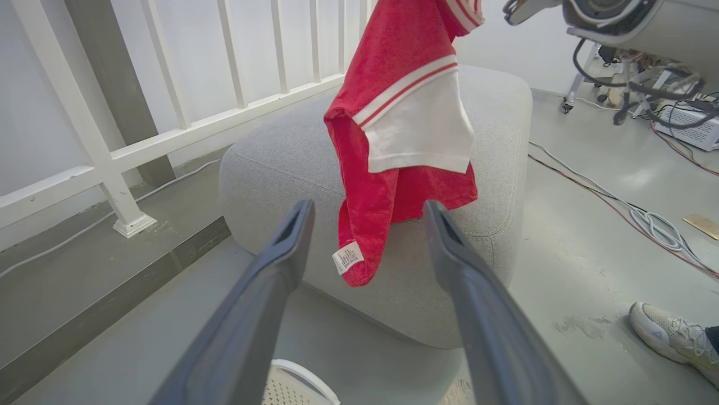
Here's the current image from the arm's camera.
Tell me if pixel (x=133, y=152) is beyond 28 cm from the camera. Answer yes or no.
yes

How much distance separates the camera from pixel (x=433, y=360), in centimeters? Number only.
51.7

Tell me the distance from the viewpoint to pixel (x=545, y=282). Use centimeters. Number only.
67.8

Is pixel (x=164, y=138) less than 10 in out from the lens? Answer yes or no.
no

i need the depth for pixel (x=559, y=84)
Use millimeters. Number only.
1984

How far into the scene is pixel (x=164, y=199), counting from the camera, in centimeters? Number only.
73.7

